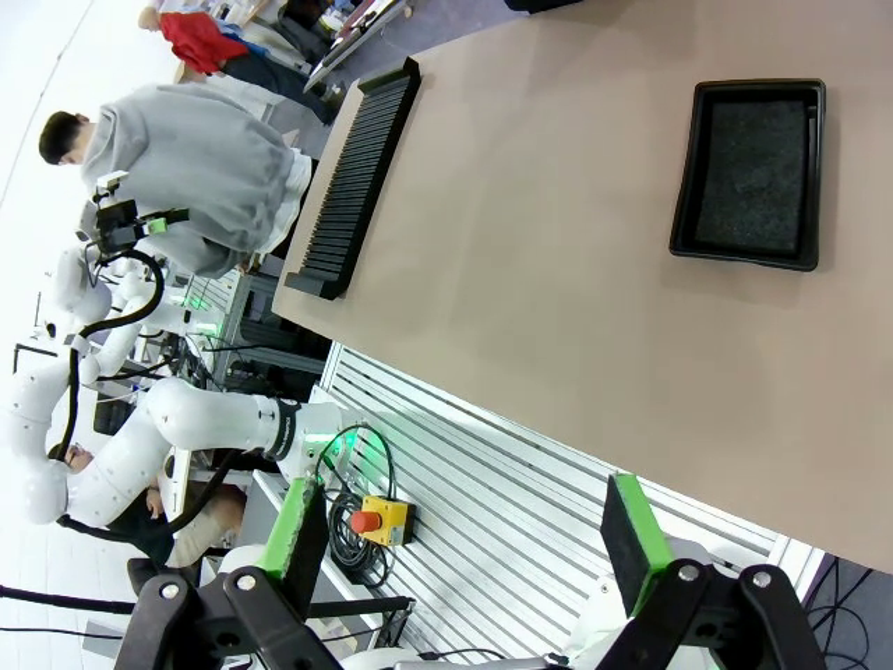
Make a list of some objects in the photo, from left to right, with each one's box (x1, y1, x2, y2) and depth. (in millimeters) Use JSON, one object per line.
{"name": "black slotted rack", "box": [285, 59, 421, 300], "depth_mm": 895}
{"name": "black plastic tray", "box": [670, 80, 826, 271], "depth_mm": 382}

